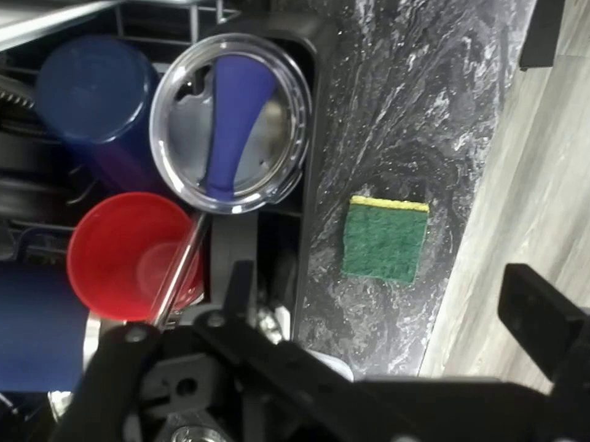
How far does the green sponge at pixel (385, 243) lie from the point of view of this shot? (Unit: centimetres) Roughly 41.6cm
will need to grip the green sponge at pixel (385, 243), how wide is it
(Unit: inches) Roughly 2.9in
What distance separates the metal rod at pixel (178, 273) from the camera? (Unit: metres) Roughly 0.240m
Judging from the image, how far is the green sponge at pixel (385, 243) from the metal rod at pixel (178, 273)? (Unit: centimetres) Roughly 22.8cm
